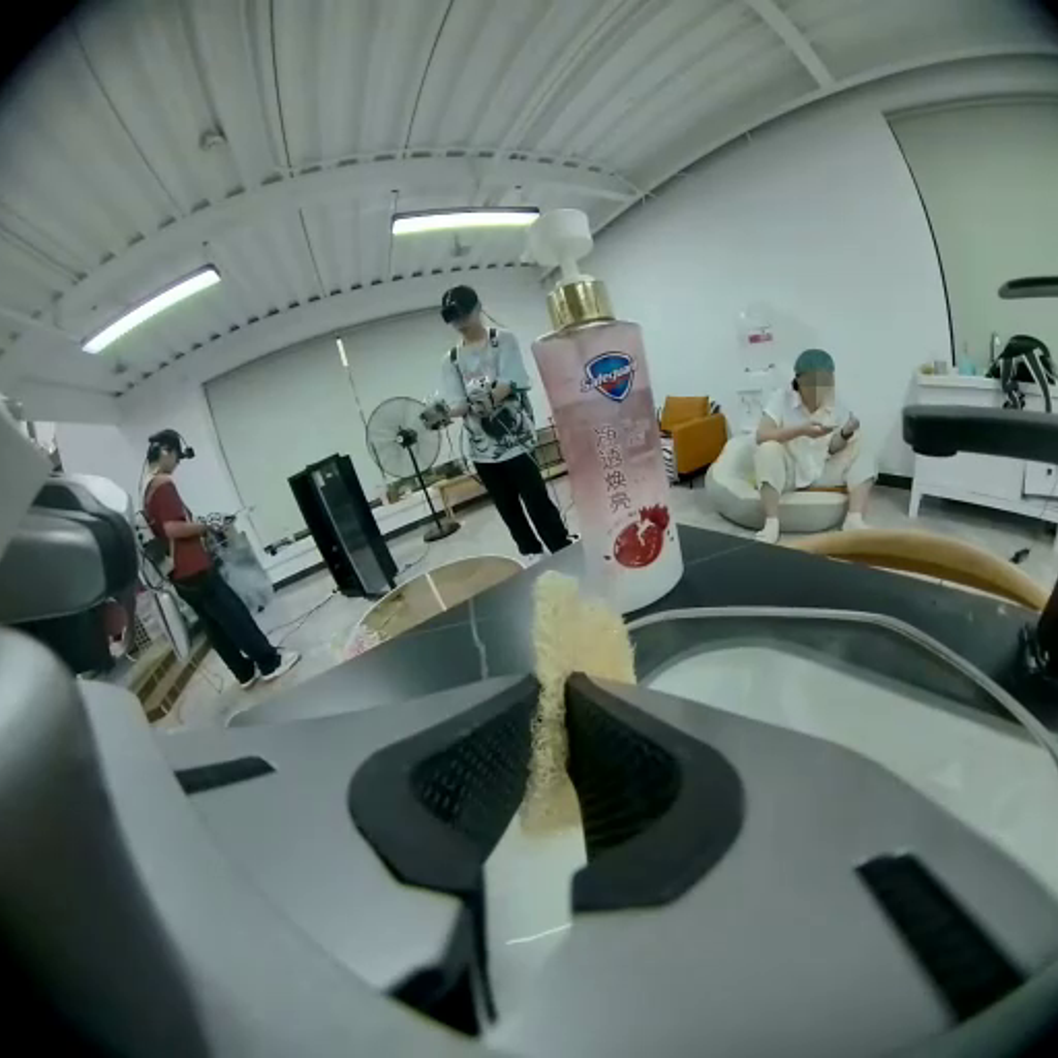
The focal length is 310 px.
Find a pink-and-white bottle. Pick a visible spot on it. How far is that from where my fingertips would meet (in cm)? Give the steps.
Where the fingertips would meet: pixel (542, 668), depth ≈ 10.7 cm
Pink-and-white bottle: pixel (592, 362), depth ≈ 15.6 cm
Forward = object depth − fingertip depth = 15.6 − 10.7 = 4.9 cm
Right of the fingertips ≈ 2.3 cm
Down from the fingertips ≈ -13.9 cm
Straight-line distance = √(forward² + right² + down²) = √(4.9² + 2.3² + (-13.9)²) = 14.9 cm
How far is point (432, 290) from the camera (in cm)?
314.8
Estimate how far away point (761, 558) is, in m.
0.224
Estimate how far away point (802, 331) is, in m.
1.709
